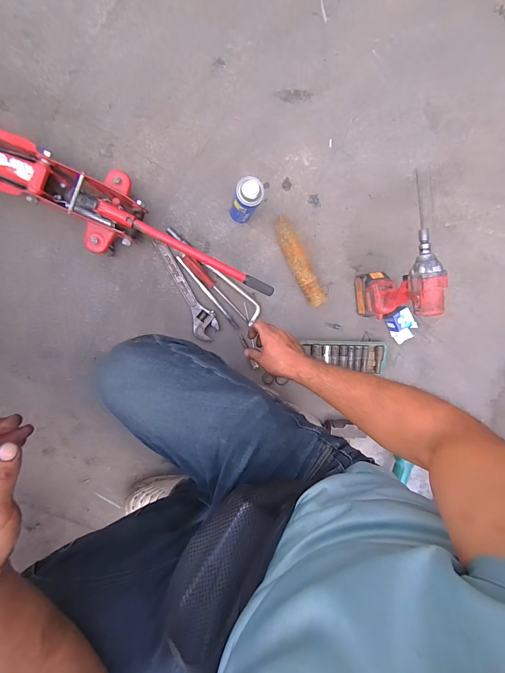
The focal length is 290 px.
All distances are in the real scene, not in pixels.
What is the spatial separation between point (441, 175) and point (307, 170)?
0.390 m

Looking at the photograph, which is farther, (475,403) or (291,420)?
(475,403)

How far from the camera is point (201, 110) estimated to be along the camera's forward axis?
27.78 inches

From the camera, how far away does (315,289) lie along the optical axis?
0.767 m

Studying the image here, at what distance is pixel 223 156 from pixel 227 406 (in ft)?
2.055

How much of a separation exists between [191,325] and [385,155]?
2.249 feet

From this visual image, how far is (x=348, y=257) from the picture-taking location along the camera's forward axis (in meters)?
0.820

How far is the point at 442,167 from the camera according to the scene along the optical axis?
0.823m

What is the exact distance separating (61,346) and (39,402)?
0.477 ft

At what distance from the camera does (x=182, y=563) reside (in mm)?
347

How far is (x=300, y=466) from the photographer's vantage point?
437 millimetres

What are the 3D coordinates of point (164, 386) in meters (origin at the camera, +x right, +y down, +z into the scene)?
(-0.121, 0.069, 0.407)

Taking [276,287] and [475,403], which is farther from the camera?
[475,403]

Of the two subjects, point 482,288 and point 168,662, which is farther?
point 482,288

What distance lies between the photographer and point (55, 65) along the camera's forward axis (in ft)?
2.158

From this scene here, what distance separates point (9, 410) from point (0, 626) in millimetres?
563

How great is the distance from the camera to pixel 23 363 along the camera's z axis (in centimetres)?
69.3

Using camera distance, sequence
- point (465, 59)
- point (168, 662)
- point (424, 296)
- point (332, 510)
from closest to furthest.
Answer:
point (332, 510) < point (168, 662) < point (424, 296) < point (465, 59)

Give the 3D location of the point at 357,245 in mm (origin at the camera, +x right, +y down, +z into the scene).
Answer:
(292, -254, 819)

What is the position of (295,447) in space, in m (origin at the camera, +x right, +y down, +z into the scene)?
(0.064, 0.163, 0.436)

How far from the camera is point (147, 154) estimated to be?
0.706m

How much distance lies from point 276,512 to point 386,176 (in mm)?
848

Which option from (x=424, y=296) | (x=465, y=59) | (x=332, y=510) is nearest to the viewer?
(x=332, y=510)
